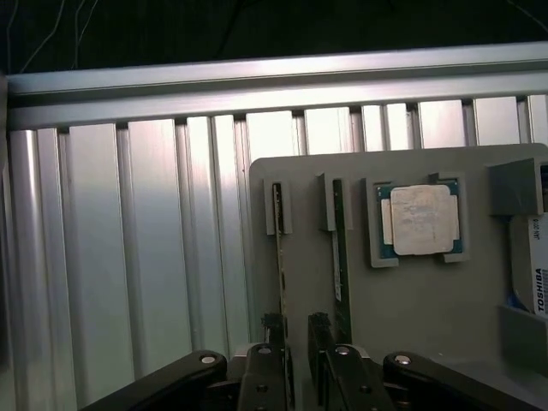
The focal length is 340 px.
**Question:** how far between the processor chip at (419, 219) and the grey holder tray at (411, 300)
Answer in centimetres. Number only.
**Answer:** 5.5

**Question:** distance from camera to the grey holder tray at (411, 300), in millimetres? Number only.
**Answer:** 222

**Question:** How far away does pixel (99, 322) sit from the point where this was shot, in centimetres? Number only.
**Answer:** 22.5

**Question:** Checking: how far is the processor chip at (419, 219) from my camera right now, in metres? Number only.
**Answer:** 0.210

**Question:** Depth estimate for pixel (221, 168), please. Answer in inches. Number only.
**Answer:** 9.1

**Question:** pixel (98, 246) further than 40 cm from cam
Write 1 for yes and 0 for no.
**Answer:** 0

